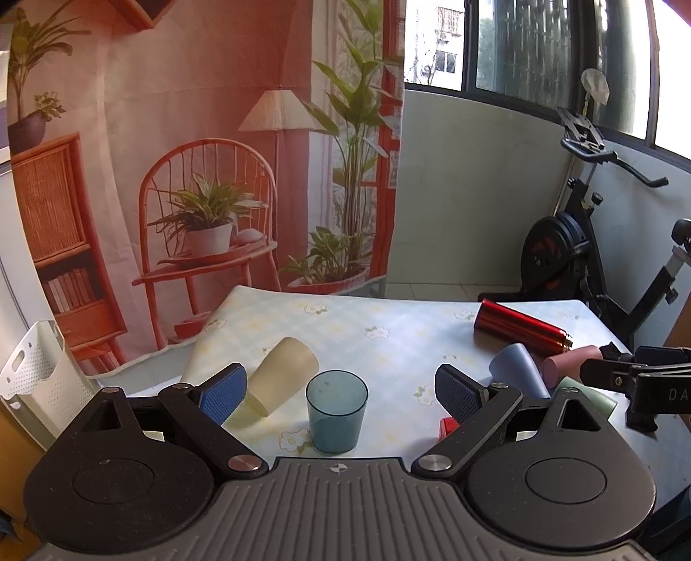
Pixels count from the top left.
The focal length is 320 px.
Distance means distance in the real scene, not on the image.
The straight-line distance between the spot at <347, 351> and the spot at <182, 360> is 69.2 cm.
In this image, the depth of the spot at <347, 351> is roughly 52.4 cm.
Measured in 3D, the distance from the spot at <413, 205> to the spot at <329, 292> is 61.5 cm.
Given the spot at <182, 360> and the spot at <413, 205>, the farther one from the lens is the spot at <413, 205>.
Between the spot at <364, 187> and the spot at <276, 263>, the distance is 39.8 cm.
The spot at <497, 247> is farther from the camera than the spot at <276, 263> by 54.8 cm.
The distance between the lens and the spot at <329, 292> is 119.6 cm.
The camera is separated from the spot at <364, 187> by 107.6 cm.
